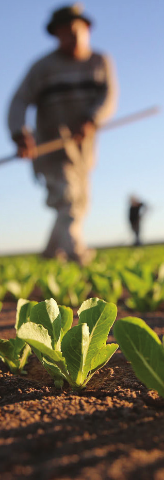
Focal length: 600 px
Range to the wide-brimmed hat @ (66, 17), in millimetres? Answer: Around 4059 millimetres.
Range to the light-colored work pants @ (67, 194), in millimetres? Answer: Around 4182 millimetres.
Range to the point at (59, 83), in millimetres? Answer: Around 4169 millimetres.
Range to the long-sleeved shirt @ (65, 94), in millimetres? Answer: Around 4218 millimetres.
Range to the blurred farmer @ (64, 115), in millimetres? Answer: Around 4247 millimetres.
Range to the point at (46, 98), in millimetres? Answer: Around 4245 millimetres.
